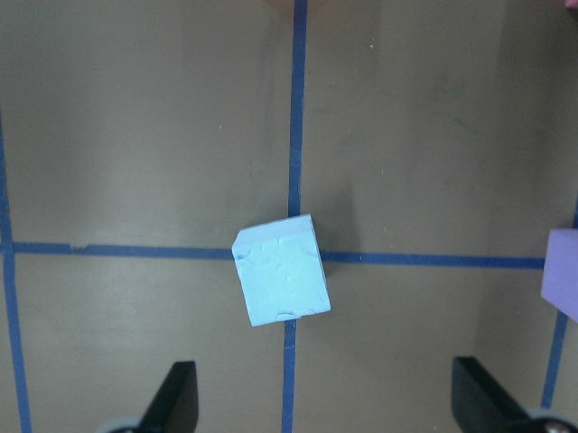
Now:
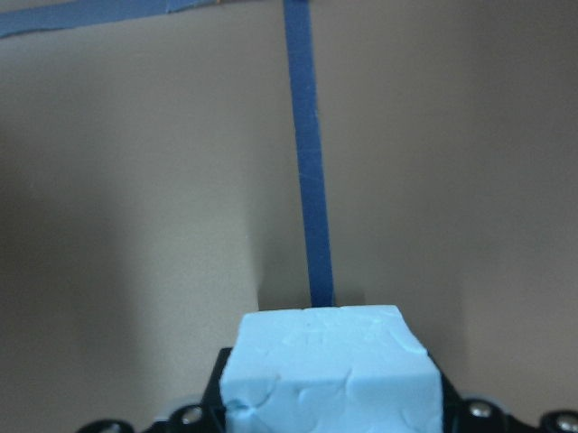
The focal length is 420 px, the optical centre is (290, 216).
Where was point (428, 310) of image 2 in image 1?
[50, 126]
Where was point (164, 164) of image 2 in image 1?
out of view
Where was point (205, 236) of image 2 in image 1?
out of view
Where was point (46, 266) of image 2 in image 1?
out of view
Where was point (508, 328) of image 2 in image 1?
[91, 141]
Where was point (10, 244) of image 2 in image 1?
out of view
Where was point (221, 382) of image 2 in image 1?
moved
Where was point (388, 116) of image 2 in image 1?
[29, 18]
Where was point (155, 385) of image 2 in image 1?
out of view
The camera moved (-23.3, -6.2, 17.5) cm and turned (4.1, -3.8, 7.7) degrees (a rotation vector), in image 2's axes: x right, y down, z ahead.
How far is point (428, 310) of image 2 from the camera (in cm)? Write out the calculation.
Same point in image 1: (50, 126)
Lens distortion: small
Corrected for the turn = (50, 126) rotated by (-4.1, 3.8, -7.7) degrees = (80, 189)
Shift in x = 80 - 428 = -348 px
Pixels from centre = 80 - 290 = -210 px
Depth = (focal length * move right - pixels from centre * move ahead) / shift = (420 * (-23.3) - (-210) * 17.5) / (-348) = (-9786 - (-3675)) / (-348) = -6111 / (-348) = 17.6 cm
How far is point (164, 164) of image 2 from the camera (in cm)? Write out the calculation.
Same point in image 1: out of view, so can't triangulate
Depth by eye: about 17.3 cm
